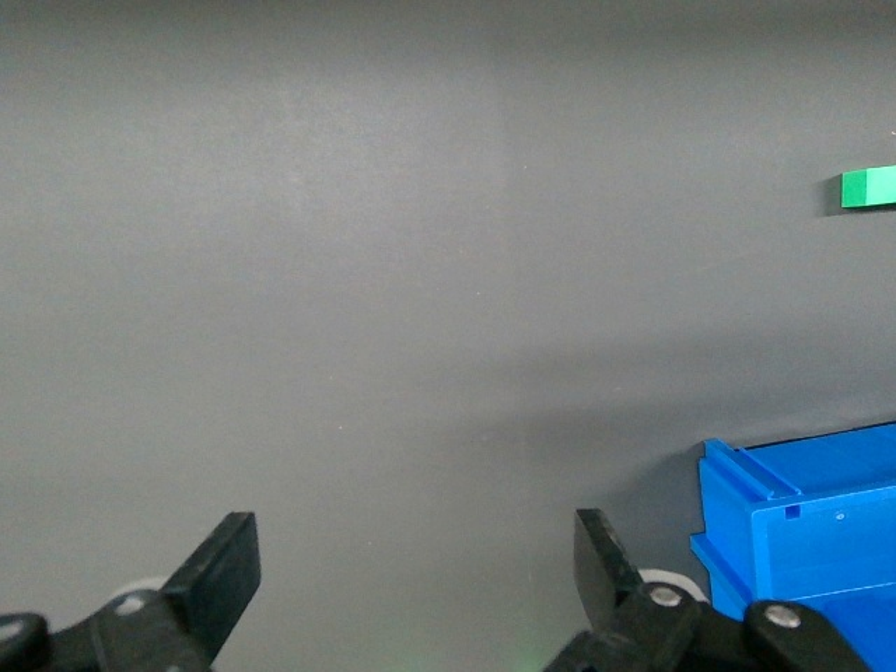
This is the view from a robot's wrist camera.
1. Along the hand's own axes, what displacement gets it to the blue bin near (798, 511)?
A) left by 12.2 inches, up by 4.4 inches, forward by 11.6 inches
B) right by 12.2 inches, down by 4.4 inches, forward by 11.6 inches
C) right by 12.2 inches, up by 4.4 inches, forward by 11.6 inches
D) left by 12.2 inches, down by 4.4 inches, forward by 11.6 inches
B)
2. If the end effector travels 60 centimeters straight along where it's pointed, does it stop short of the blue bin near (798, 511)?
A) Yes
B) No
B)
